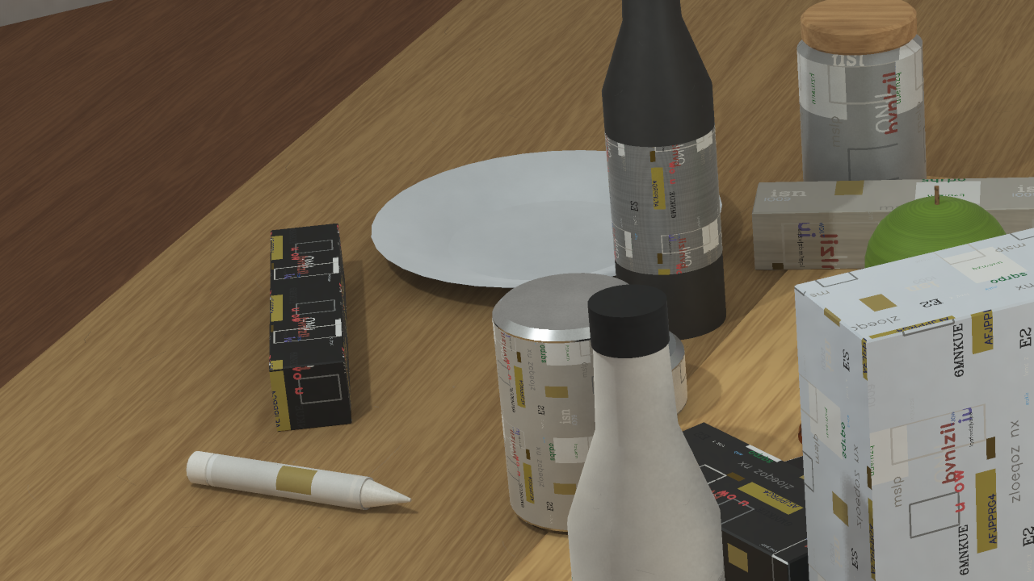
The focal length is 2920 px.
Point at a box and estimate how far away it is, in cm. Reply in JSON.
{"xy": [308, 328], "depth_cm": 157.6}
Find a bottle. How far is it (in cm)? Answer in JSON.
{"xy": [640, 457], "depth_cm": 111.1}
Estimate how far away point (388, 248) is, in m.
1.719
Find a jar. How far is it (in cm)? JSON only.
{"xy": [861, 92], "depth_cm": 169.4}
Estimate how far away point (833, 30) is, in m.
1.688
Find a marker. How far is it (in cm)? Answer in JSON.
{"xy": [290, 481], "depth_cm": 146.8}
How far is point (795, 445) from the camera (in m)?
1.482
